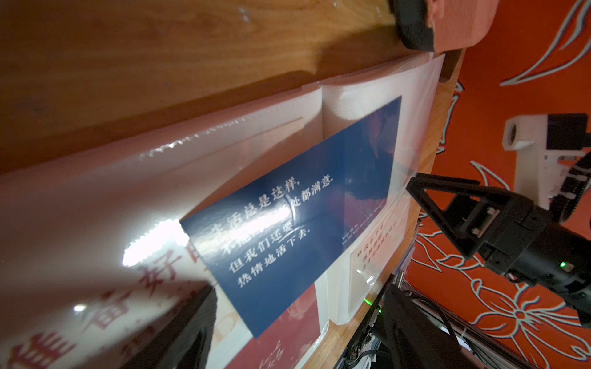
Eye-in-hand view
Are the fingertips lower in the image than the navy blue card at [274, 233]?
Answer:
Yes.
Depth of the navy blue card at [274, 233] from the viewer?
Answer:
Around 4.2 inches.
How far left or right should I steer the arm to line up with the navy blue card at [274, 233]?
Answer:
Best guess: 0.5 inches to the left.
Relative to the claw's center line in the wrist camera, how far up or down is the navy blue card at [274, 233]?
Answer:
Moving 0.6 inches up aligns it.
